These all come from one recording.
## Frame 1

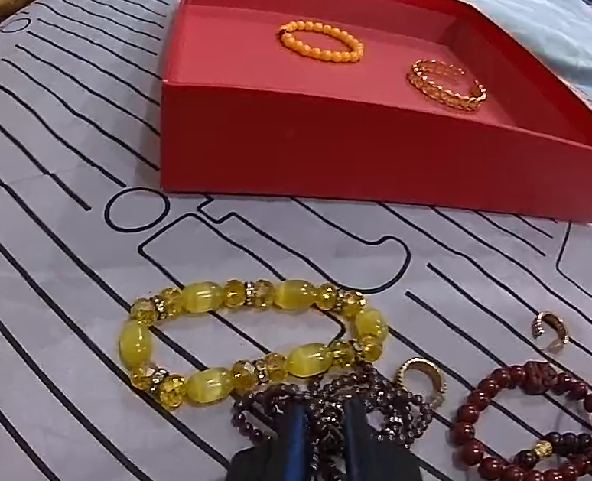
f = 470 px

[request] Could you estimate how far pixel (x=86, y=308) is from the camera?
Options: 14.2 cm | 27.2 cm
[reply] 14.2 cm
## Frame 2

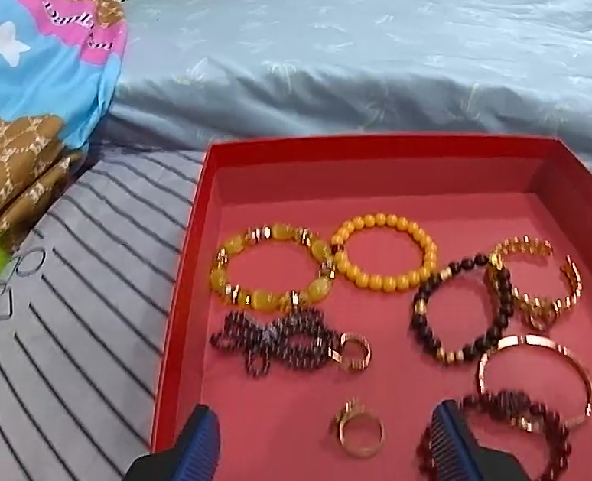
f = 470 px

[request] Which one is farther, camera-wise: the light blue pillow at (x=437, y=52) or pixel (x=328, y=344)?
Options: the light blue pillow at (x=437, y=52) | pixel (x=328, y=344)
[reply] the light blue pillow at (x=437, y=52)
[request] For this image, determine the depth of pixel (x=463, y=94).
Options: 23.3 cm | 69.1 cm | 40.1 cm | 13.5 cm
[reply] 40.1 cm
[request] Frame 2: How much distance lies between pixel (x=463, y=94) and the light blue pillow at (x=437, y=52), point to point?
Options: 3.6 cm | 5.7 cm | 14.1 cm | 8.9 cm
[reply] 8.9 cm
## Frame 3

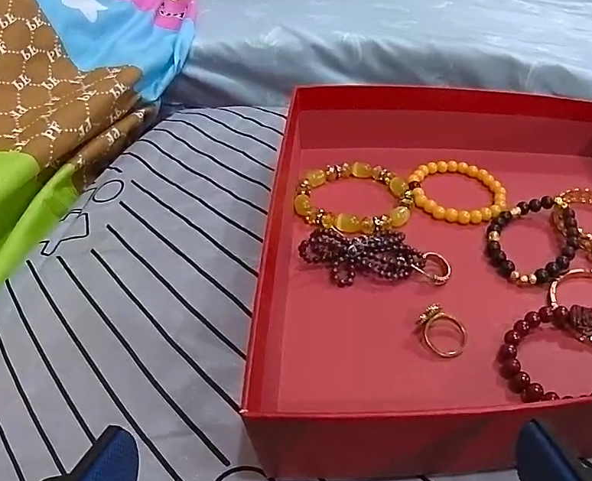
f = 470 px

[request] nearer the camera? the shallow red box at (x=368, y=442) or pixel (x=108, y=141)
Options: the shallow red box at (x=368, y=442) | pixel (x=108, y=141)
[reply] the shallow red box at (x=368, y=442)
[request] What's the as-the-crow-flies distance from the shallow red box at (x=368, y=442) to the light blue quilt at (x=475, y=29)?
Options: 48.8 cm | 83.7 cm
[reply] 48.8 cm
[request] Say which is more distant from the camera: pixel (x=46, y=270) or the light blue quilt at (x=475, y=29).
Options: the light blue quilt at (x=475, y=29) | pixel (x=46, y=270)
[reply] the light blue quilt at (x=475, y=29)
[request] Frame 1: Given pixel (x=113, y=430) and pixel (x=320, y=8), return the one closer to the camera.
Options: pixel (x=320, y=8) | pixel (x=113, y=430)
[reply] pixel (x=113, y=430)
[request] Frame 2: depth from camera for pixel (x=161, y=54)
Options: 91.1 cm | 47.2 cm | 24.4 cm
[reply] 47.2 cm
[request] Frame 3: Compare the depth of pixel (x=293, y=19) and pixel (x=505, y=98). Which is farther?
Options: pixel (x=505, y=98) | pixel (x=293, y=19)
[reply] pixel (x=293, y=19)
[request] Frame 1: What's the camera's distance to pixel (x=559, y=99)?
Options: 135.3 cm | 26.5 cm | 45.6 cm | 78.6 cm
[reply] 26.5 cm
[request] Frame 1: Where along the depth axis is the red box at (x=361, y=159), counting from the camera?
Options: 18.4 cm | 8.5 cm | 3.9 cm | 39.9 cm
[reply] 18.4 cm
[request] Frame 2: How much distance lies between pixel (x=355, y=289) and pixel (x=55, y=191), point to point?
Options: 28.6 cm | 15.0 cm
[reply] 28.6 cm
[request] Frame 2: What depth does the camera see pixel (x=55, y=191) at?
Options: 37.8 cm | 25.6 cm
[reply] 37.8 cm
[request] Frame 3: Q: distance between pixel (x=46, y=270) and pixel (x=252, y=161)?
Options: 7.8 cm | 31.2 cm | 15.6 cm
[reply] 15.6 cm
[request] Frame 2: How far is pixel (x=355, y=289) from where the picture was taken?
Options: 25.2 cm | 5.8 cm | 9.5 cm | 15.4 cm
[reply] 25.2 cm
